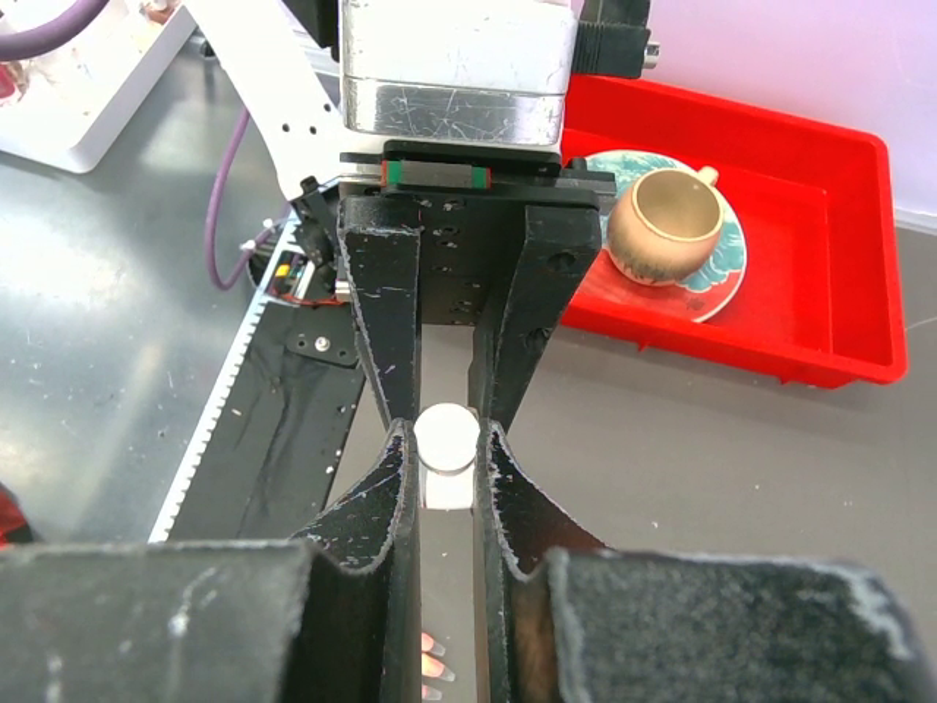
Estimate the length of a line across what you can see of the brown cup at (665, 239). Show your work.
Physical size ~ 10.8 cm
Edge pixels: (664, 169), (667, 284)
Size in the image = sqrt((667 - 664)**2 + (284 - 169)**2) = 115 px
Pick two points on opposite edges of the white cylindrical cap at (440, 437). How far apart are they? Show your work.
Physical size ~ 1.4 cm
Edge pixels: (416, 437), (478, 437)
Size in the image = 478 - 416 = 62 px
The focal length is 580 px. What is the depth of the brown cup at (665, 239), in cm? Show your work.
Depth = focal length * physical size / size in the image = 580 * 10.8 / 115 = 54.5 cm
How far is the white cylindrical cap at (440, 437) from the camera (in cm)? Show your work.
Depth = focal length * physical size / size in the image = 580 * 1.4 / 62 = 13.1 cm
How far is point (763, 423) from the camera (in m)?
0.551
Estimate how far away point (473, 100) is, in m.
0.103
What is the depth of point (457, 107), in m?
0.103
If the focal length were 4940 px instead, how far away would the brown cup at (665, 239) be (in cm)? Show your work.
Depth = focal length * physical size / size in the image = 4940 * 10.8 / 115 = 463.9 cm
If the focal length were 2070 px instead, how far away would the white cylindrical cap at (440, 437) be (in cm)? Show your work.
Depth = focal length * physical size / size in the image = 2070 * 1.4 / 62 = 46.7 cm
